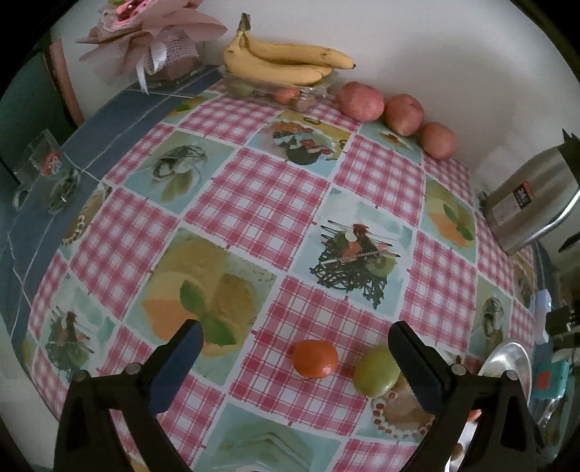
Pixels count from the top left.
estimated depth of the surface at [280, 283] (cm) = 21
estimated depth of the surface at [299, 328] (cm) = 19
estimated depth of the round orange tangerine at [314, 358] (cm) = 16
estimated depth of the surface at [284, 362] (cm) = 18
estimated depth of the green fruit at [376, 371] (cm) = 16
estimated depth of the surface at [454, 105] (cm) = 26
